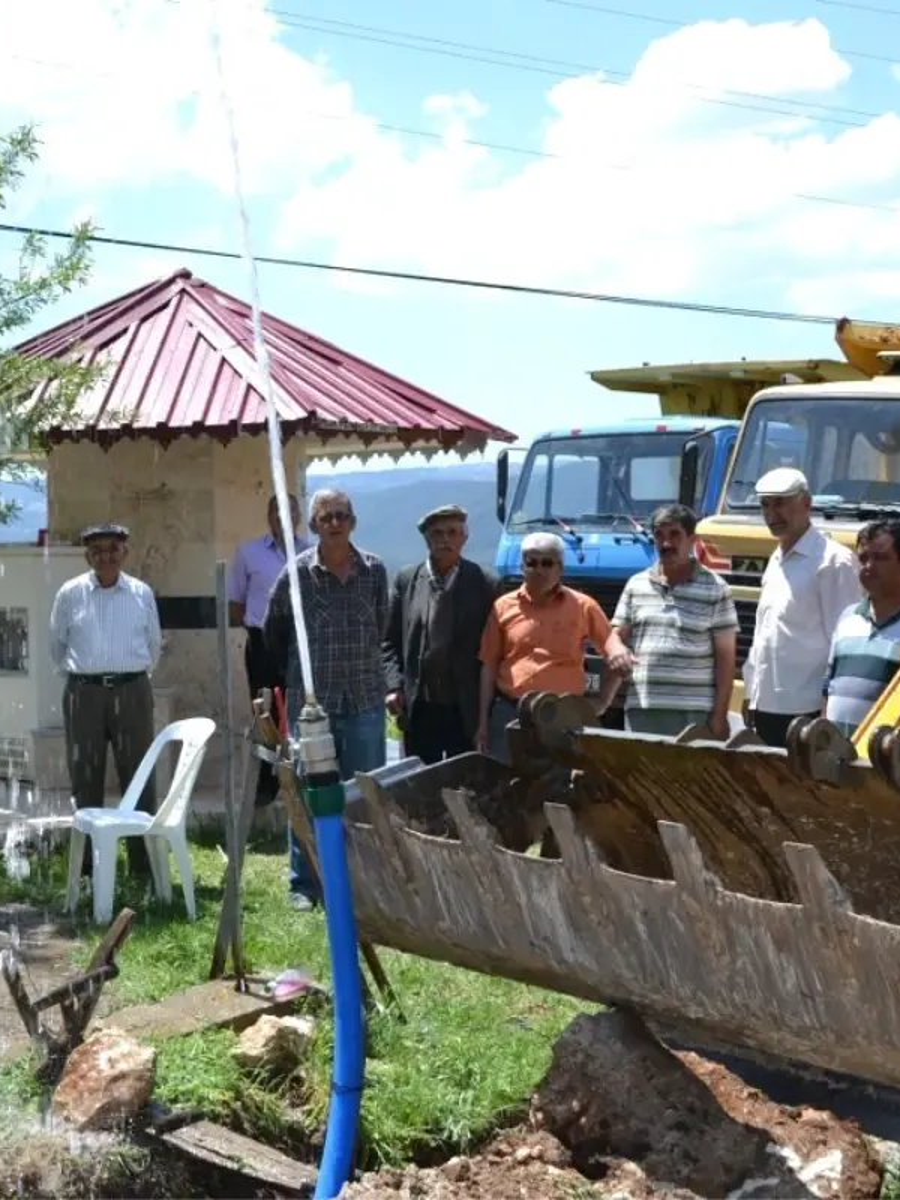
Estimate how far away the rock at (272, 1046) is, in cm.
559.4
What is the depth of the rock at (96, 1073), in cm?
510.5
